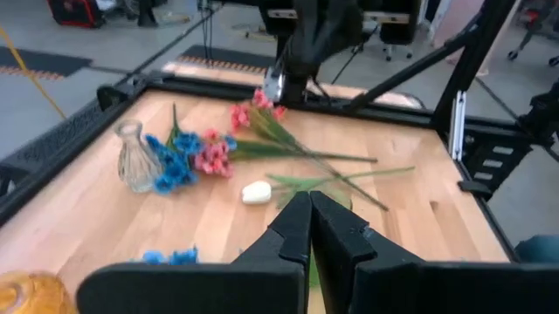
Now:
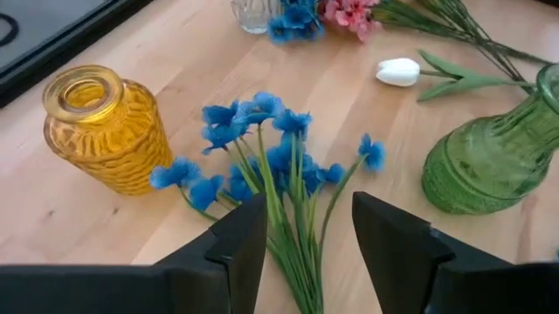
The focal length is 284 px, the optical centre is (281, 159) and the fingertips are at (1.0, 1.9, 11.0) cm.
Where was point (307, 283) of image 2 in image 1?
out of view
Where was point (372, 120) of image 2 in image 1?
[246, 236]
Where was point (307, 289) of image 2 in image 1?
out of view
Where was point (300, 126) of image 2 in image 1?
[187, 260]
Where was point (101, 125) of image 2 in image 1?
out of view
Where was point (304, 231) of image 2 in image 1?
out of view
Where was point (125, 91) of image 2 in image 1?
[35, 285]
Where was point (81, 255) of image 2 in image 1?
out of view
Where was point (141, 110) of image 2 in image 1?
[49, 295]
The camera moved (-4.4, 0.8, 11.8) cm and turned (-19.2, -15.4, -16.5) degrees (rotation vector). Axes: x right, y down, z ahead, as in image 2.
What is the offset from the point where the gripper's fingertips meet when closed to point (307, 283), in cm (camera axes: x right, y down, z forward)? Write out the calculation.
Same point in image 1: out of view, so can't triangulate
Estimated depth: about 20.1 cm
Right of the camera = (x - centre x) * depth / focal length = (307 - 281) * 20.1 / 284 = 1.8 cm
Down from the camera = (y - centre y) * depth / focal length = (283 - 159) * 20.1 / 284 = 8.8 cm
From the fingertips = (right, down, depth) - fingertips = (1.8, 8.8, 20.1) - (1.0, 1.9, 11.0) = (0.8, 6.9, 9.1) cm
If I closed now, would that point be between the fingertips? no
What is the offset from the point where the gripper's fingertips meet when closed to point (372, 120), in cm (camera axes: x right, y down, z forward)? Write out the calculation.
Same point in image 1: (246, 236)
Lens distortion: small
Without the rotation = (246, 236) rotated by (19.2, 15.4, 16.5) degrees = (316, 138)
Shift in x = 316 - 372 = -56 px
Pixels from centre = 316 - 281 = 35 px
Depth = (focal length * move right - pixels from centre * move ahead) / shift = (284 * (-4.4) - 35 * 11.8) / (-56) = (-1249.6 - 413) / (-56) = -1662.6 / (-56) = 29.7 cm
Right of the camera = (x - centre x) * depth / focal length = (372 - 281) * 29.7 / 284 = 9.5 cm
Down from the camera = (y - centre y) * depth / focal length = (120 - 159) * 29.7 / 284 = -4.1 cm
From the fingertips = (right, down, depth) - fingertips = (9.5, -4.1, 29.7) - (1.0, 1.9, 11.0) = (8.5, -6.0, 18.7) cm
If I closed now, would that point be between the fingertips? no
